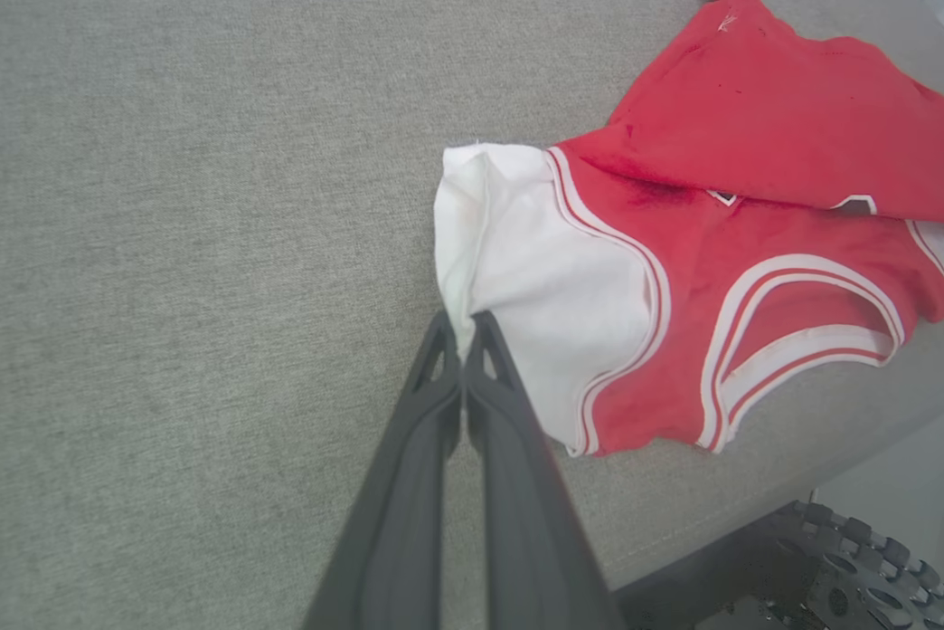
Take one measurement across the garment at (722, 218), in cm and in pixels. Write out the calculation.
Actual span ≈ 19.2 cm
Edges: (636, 83), (816, 364)
Span in the image = sqrt((816 - 636)^2 + (364 - 83)^2) = 334 px
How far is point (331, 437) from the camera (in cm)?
17.3
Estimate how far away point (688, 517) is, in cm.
21.6
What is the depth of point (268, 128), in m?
0.203
